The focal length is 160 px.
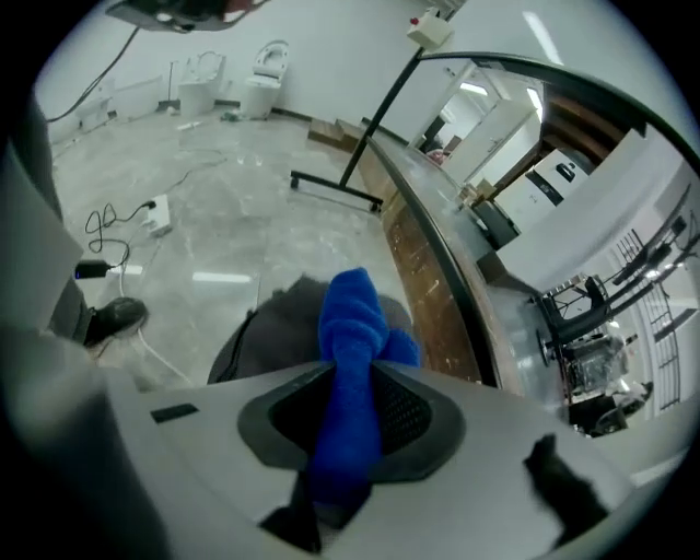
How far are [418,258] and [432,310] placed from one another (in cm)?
24.1

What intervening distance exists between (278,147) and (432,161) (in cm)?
302.5

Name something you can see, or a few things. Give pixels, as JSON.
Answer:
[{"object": "backpack", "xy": [275, 328]}, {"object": "wood-edged platform", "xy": [439, 273]}, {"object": "blue cloth", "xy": [352, 362]}]

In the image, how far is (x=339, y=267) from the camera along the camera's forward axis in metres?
0.694

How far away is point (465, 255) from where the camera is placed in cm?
64.0

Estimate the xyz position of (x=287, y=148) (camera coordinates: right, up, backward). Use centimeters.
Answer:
(-55.3, 110.1, -110.7)

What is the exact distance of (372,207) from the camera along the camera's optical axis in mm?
1050

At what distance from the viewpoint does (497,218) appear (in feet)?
3.301

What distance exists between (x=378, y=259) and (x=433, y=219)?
513 mm

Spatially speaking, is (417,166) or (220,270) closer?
(220,270)

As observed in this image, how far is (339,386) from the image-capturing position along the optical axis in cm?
9.5

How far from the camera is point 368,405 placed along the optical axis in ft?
0.297

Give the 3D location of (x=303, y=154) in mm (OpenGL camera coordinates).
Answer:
(-414, 1042, -1149)

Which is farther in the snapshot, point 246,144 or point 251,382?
point 246,144

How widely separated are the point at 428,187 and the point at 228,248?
123.4 cm

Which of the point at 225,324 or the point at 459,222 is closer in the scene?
the point at 225,324

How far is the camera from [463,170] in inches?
90.13

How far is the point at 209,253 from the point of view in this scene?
46.1 cm
